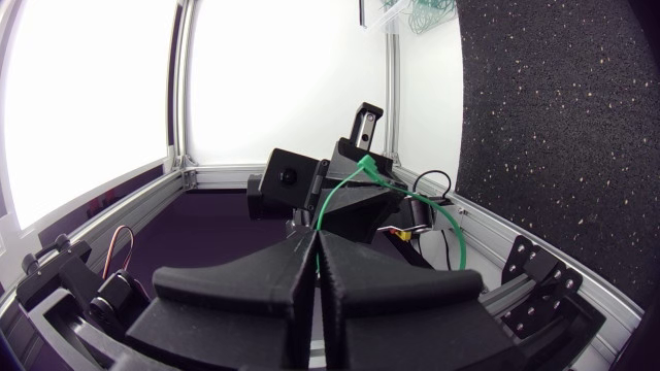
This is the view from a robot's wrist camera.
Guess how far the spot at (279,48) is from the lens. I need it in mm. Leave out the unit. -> 714
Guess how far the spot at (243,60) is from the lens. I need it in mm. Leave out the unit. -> 703
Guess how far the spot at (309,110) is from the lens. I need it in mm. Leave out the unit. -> 782
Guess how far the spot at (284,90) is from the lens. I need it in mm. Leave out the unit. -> 751
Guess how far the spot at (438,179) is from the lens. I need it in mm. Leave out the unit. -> 572
